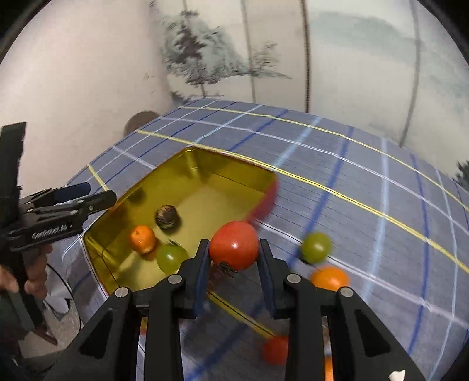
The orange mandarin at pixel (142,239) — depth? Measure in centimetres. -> 20.3 centimetres
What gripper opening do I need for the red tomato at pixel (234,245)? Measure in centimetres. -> 2.9 centimetres
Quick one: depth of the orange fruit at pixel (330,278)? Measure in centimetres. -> 14.0 centimetres
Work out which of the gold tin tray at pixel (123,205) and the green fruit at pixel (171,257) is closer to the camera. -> The green fruit
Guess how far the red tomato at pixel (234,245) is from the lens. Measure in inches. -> 3.9 inches
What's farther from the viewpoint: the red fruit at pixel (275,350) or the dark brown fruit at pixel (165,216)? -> The dark brown fruit
